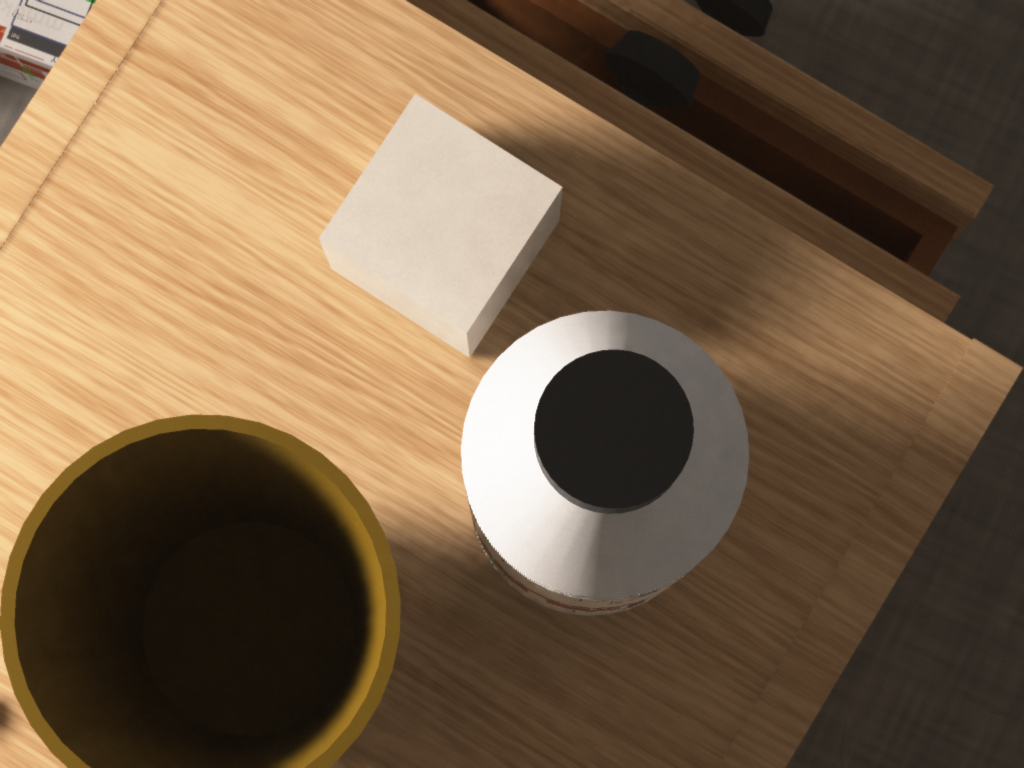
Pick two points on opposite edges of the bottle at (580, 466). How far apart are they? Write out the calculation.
Real size ~ 5.8 cm
Endpoints: (466, 492), (746, 429)
Apparent size = sqrt((746 - 466)**2 + (492 - 429)**2) = 287 px
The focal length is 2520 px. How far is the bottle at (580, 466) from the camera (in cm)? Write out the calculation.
Depth = focal length * real size / apparent size = 2520 * 5.8 / 287 = 50.9 cm
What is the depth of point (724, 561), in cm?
61.5
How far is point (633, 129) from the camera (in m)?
0.65
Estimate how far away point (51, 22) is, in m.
0.97
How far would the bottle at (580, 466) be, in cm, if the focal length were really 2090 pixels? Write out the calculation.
Depth = focal length * real size / apparent size = 2090 * 5.8 / 287 = 42.2 cm
